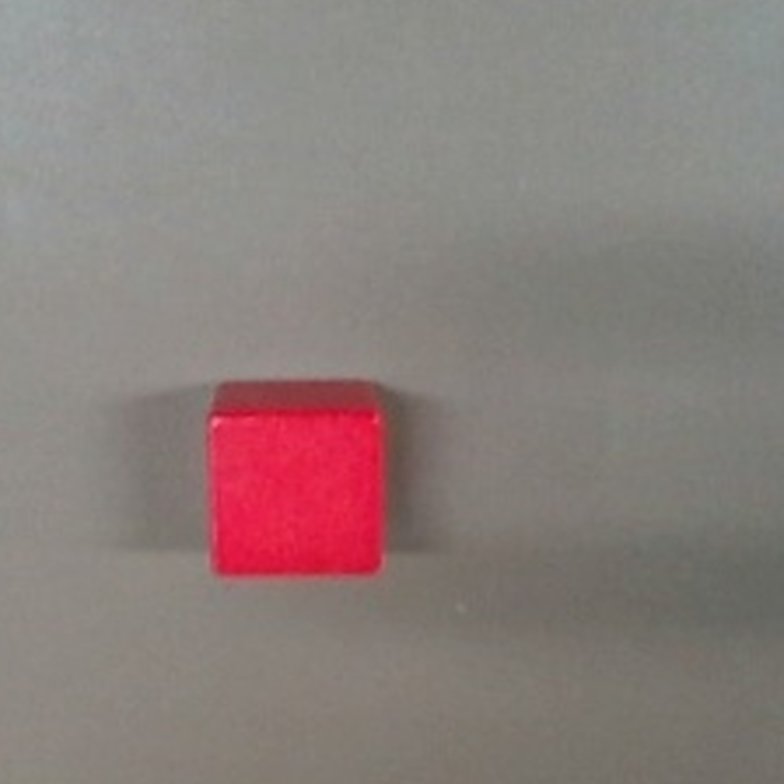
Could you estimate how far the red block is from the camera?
approximately 389 millimetres
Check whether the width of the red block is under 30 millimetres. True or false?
false
